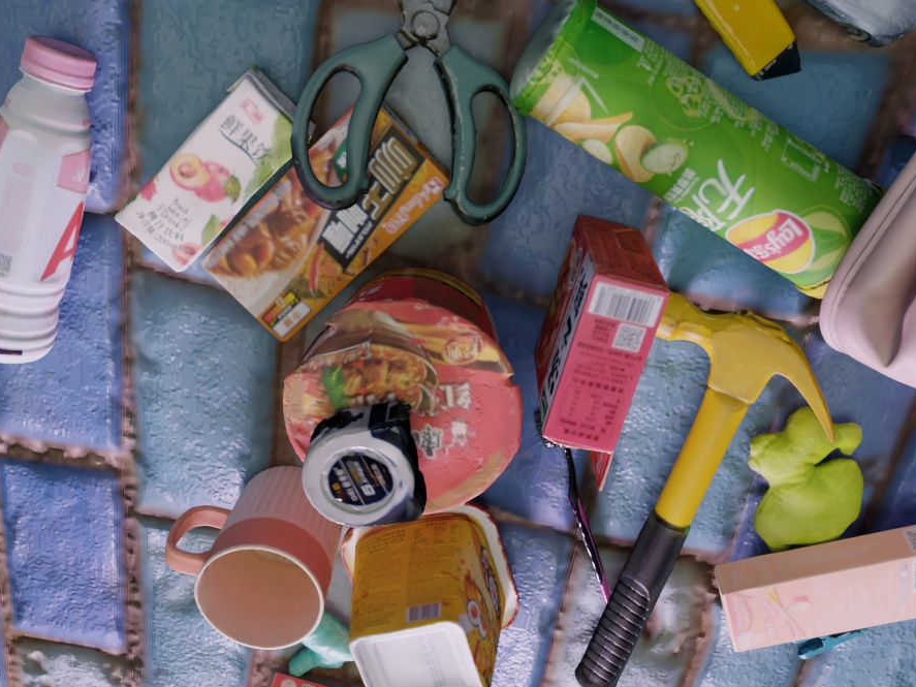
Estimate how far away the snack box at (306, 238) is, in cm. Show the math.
Edges: (239, 303), (416, 136)
True size parallel to the image plane ≈ 15.1 cm
Apparent size = √((416 - 239)² + (303 - 136)²) = 243 px
Focal length ≈ 950 px
Depth = focal length × true size / apparent size = 950 × 15.1 / 243 = 59.0 cm
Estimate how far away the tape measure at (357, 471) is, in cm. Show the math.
Edges: (364, 405), (364, 526)
True size parallel to the image plane ≈ 6.8 cm
Apparent size = 526 - 405 = 121 px
Depth = focal length × true size / apparent size = 950 × 6.8 / 121 = 53.4 cm
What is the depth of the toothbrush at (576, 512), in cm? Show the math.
Edges: (536, 409), (611, 595)
True size parallel to the image plane ≈ 14.2 cm
Apparent size = √((611 - 536)² + (595 - 409)²) = 201 px
Depth = focal length × true size / apparent size = 950 × 14.2 / 201 = 67.1 cm
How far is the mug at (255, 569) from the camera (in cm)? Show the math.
Edges: (199, 506), (297, 644)
True size parallel to the image plane ≈ 11.6 cm
Apparent size = √((297 - 199)² + (644 - 506)²) = 169 px
Depth = focal length × true size / apparent size = 950 × 11.6 / 169 = 65.2 cm
